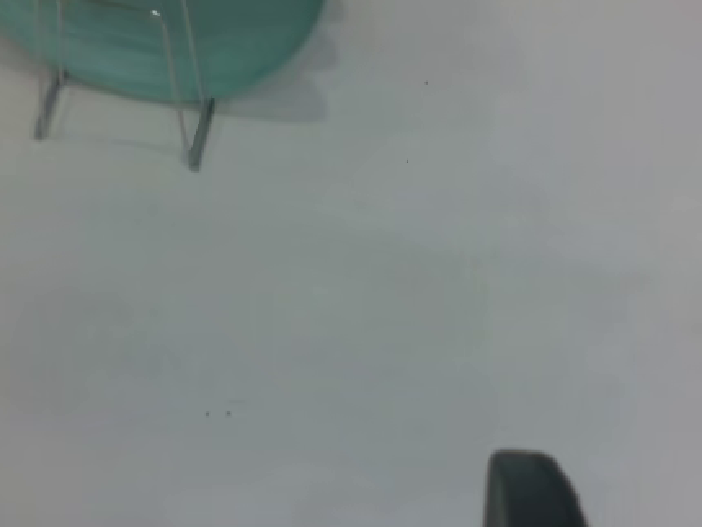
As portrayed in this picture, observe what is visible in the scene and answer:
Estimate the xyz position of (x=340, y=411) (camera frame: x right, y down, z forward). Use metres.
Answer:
(-0.005, 0.069, 0.460)

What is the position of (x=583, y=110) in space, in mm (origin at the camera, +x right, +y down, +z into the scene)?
(132, -87, 580)

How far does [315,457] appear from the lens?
17.59 inches

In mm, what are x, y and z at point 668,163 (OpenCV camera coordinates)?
(174, -55, 566)

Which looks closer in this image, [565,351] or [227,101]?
[565,351]

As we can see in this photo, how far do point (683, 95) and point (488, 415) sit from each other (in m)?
0.25

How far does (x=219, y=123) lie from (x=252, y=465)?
198 millimetres

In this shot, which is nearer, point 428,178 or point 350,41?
point 428,178

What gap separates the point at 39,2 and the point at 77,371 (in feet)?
0.65

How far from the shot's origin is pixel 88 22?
0.52 meters

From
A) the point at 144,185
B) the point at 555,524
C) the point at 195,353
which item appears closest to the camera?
the point at 555,524

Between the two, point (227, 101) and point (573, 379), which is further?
point (227, 101)

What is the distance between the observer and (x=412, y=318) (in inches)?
19.38

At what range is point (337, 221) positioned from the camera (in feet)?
1.70

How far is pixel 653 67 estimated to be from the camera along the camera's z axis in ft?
1.98

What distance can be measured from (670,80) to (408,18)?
15.6 cm

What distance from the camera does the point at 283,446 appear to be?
0.45 meters

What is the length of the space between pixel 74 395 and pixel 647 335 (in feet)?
0.92

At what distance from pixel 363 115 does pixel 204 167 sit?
96 mm

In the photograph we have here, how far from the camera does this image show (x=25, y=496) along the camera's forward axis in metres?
0.42

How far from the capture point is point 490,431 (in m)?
0.47

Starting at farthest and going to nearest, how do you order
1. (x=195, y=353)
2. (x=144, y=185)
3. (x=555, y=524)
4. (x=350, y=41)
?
(x=350, y=41) > (x=144, y=185) > (x=195, y=353) > (x=555, y=524)

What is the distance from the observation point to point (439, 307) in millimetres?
498
